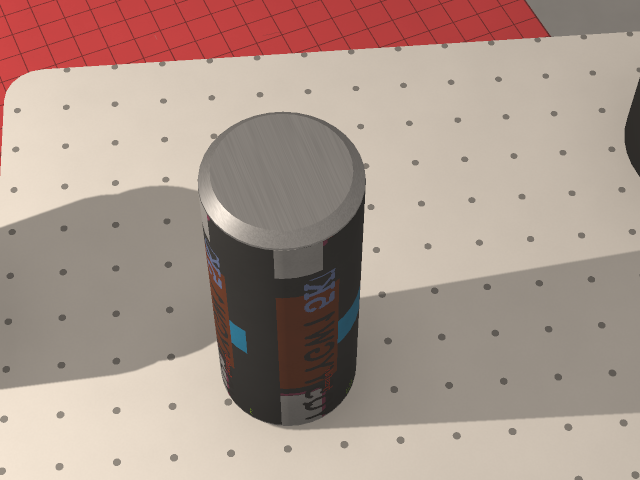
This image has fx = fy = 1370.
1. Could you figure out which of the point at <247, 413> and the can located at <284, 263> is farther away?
The point at <247, 413>.
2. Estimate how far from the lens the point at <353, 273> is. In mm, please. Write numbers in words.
Four hundred fifty-eight millimetres.
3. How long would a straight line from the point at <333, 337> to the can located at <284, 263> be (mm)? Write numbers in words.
Sixty-one millimetres.
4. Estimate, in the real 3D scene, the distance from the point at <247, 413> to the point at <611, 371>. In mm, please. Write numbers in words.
One hundred forty-four millimetres.
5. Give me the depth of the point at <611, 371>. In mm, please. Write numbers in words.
Five hundred forty-three millimetres.
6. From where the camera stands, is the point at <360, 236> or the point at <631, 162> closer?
The point at <360, 236>.
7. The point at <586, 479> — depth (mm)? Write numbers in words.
Five hundred eighteen millimetres.
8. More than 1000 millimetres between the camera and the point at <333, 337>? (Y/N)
N.
